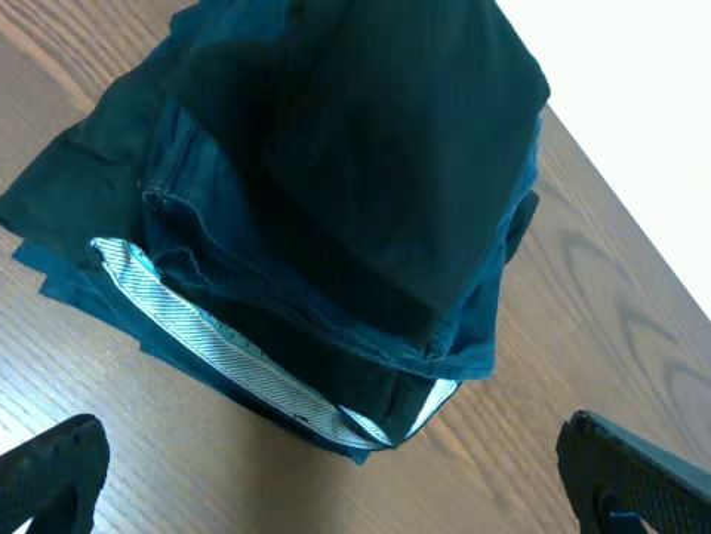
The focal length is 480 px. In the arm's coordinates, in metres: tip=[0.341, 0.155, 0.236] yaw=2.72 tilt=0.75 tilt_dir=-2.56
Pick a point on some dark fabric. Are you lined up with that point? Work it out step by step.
Dark fabric: pixel (369, 113)
Where the gripper would land, going straight down: (166, 370)
Gap right in the image ≈ 0.070 m
Gap up in the image ≈ 0.130 m
Image right, in the arm's axes = (cos(yaw), sin(yaw)) = (cos(2.72), sin(2.72)) = (-0.912, 0.409)
Image up, in the arm's axes = (-sin(yaw), cos(yaw)) = (-0.409, -0.912)
Move = gap right × image right + gap up × image up = 0.070 × (-0.912, 0.409) + 0.130 × (-0.409, -0.912) = (-0.117, -0.090) m
Goal = tip + move = (0.341, 0.155) + (-0.117, -0.090) = (0.224, 0.065) m
Length of the move = √((-0.117)² + (-0.090)²) = 0.148 m
Lined up (within 0.02 m)? 0.148 ≥ 0.02, so no
